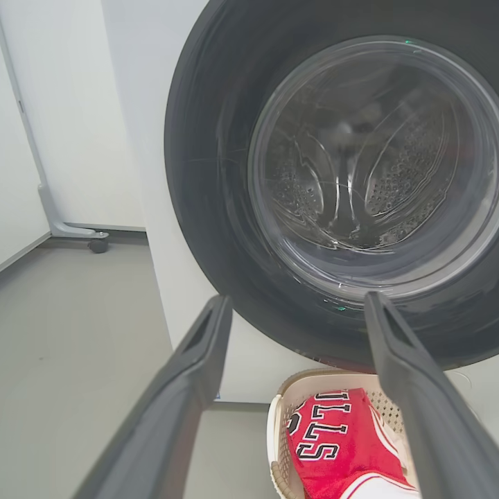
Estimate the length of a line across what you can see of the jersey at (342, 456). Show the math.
Real size ≈ 14.4 cm
Edge pixels: (299, 476), (390, 436)
Apparent size = √((390 - 299)² + (476 - 436)²) = 99 px
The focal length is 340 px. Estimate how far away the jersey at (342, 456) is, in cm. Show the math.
Depth = focal length × real size / apparent size = 340 × 14.4 / 99 = 49.5 cm
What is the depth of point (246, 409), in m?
0.643
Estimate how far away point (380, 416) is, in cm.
52.0
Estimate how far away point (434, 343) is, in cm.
42.7
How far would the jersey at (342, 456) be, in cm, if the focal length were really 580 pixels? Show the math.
Depth = focal length × real size / apparent size = 580 × 14.4 / 99 = 84.4 cm
